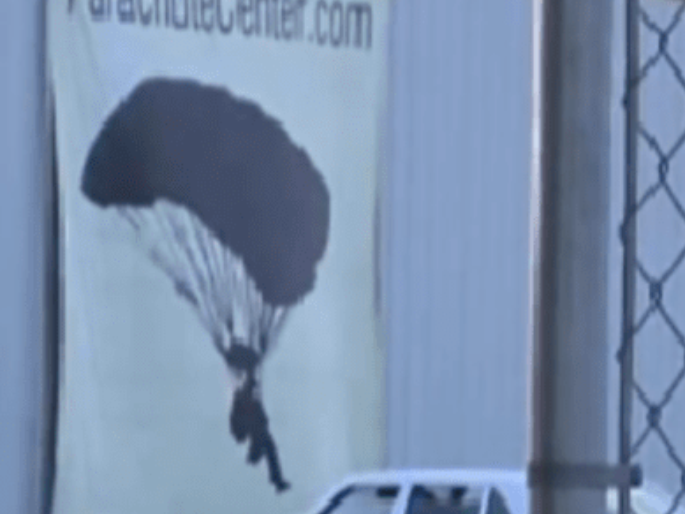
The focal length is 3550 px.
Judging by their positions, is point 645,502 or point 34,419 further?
point 34,419

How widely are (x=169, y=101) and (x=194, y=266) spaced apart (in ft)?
4.92

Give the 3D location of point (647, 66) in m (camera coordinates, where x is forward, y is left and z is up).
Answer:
(4.02, -0.34, 0.21)

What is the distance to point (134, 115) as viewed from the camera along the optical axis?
1244 inches

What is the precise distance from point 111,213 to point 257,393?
2202 mm

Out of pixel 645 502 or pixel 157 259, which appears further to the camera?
pixel 157 259

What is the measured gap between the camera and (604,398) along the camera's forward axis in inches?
135

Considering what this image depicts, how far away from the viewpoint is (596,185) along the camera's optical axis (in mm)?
3381

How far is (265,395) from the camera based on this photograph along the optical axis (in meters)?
32.3

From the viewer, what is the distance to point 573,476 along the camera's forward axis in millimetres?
3383

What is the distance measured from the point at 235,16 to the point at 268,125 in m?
1.04

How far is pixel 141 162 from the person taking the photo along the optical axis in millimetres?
31694

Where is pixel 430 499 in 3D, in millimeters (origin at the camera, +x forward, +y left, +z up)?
(26011, -643, -1768)

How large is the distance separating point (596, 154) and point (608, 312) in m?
0.16

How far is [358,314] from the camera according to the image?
33.1 meters

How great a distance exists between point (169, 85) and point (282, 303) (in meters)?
2.34

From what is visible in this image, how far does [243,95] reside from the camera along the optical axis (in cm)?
3236

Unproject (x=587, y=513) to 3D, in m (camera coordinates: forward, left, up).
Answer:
(3.39, -0.23, -0.24)

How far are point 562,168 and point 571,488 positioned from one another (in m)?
0.30

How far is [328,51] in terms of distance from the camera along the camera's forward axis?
32988 millimetres
